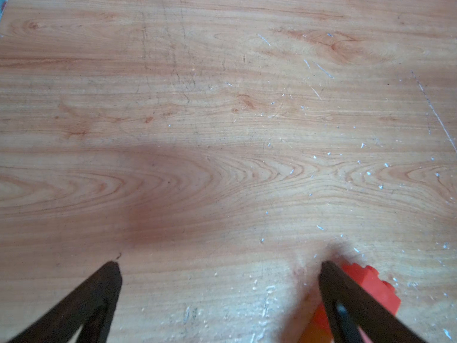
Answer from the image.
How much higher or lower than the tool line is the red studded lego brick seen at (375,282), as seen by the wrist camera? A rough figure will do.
7 centimetres down

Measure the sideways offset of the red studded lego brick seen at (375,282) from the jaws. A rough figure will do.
13 centimetres to the right

